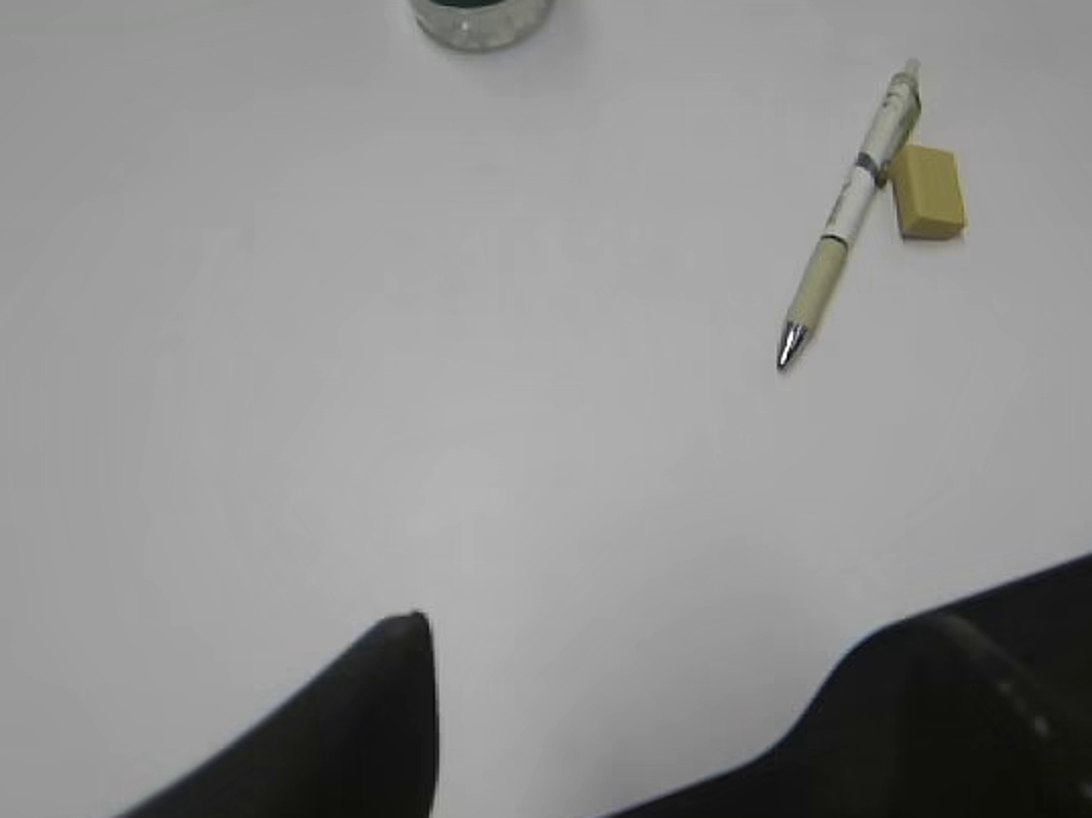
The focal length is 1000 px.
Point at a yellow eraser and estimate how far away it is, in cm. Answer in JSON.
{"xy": [926, 186], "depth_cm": 36.7}
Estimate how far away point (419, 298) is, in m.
0.362
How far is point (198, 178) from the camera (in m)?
0.381
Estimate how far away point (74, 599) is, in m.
0.319
